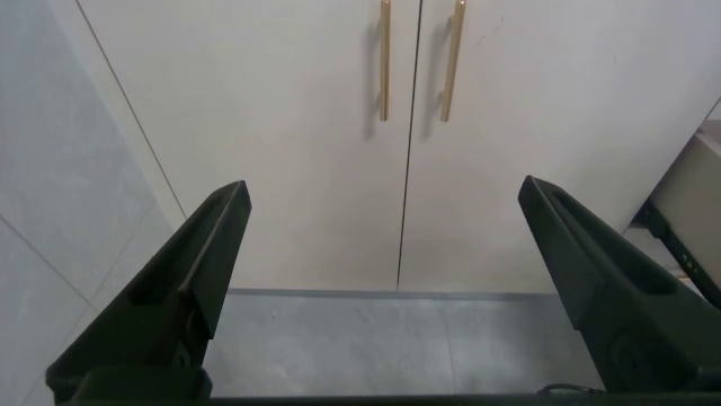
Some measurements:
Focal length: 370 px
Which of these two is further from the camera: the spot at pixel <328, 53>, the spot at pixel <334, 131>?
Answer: The spot at pixel <334, 131>.
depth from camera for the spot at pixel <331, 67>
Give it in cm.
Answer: 41.7 centimeters.
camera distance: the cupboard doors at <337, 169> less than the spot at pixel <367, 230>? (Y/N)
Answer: Y.
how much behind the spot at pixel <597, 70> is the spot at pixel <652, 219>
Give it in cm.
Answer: 19.5 centimeters.
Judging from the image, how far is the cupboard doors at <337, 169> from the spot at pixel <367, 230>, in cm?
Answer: 13.5 centimeters.
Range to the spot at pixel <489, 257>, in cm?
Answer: 65.8 centimeters.
